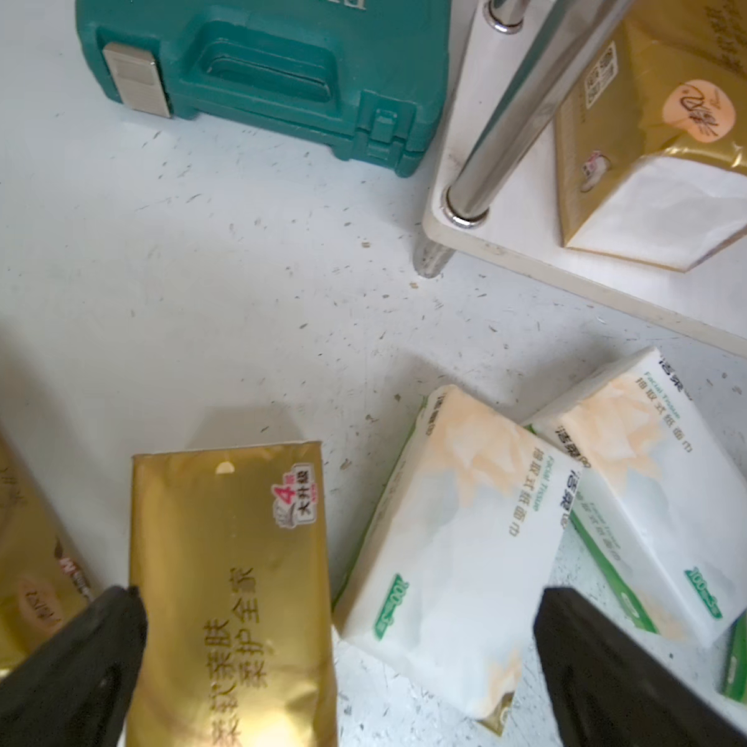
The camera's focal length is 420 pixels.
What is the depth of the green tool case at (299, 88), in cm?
28.5
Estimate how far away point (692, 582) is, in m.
0.22
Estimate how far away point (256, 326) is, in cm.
27.7
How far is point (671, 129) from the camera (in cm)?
18.6
